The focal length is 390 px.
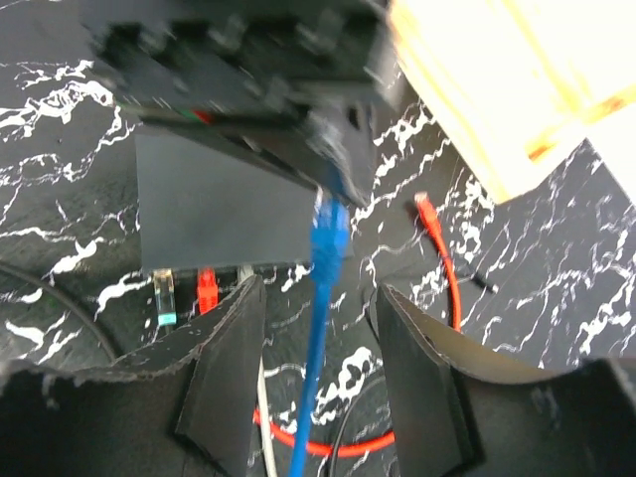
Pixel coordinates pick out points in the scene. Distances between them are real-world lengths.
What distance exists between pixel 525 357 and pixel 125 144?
16.48 inches

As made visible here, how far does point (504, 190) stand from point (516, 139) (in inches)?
3.89

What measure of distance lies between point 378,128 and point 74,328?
12.48 inches

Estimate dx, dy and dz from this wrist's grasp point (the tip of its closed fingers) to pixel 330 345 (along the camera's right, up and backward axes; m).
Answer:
(0.009, -0.063, -0.165)

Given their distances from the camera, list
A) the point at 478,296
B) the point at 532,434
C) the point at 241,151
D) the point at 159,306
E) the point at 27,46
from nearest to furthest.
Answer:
the point at 532,434 → the point at 241,151 → the point at 159,306 → the point at 27,46 → the point at 478,296

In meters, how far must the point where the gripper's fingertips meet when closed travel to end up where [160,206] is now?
0.164

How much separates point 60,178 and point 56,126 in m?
0.040

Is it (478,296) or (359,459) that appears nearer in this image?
(359,459)

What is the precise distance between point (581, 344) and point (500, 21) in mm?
443

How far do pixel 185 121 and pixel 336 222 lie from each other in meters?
0.071

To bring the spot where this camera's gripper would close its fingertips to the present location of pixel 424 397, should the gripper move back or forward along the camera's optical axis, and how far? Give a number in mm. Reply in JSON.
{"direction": "back", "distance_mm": 70}

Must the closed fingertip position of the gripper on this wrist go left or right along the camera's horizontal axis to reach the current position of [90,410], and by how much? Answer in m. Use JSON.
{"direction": "left", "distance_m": 0.025}

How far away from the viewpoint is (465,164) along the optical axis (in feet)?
1.449

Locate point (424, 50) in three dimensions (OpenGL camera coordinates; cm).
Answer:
(10.9, 20.5, -41.1)

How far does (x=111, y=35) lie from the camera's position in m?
0.089

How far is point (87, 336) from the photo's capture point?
0.811 feet

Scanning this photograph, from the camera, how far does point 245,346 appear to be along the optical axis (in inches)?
4.49

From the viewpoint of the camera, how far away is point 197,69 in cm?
7.9

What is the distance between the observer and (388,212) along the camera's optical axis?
376 mm

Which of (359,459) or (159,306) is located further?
(359,459)

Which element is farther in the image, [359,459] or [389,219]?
[389,219]

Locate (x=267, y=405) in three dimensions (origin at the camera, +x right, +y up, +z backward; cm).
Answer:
(-3.9, -11.8, -28.1)

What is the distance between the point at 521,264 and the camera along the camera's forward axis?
0.433 meters

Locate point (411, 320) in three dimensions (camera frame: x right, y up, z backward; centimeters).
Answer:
(2.4, -2.1, -10.3)

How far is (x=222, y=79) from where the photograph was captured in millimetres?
76

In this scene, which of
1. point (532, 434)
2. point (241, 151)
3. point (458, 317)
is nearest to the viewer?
point (532, 434)

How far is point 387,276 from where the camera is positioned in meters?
0.354
